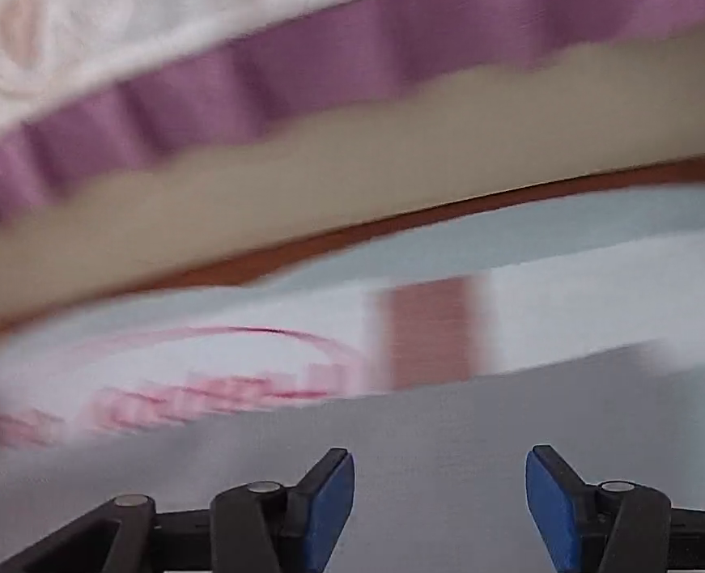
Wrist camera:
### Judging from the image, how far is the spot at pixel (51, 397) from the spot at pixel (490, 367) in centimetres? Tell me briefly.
approx 24.4 centimeters

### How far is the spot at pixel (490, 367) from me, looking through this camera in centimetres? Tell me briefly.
That's 22.2 centimeters.

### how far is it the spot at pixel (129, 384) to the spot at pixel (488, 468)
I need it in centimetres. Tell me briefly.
I'd say 18.7 centimeters.

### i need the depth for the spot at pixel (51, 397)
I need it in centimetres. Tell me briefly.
Around 31.1 centimeters.

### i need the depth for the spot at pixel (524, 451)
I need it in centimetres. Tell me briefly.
The spot at pixel (524, 451) sits about 19.7 centimeters away.

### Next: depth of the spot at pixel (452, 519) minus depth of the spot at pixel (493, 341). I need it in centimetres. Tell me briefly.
Close to -3.8 centimeters.

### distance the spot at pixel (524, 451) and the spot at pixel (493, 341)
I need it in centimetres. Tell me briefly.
Looks like 4.8 centimeters.

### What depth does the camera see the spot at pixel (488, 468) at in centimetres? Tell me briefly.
Its depth is about 19.8 centimeters.

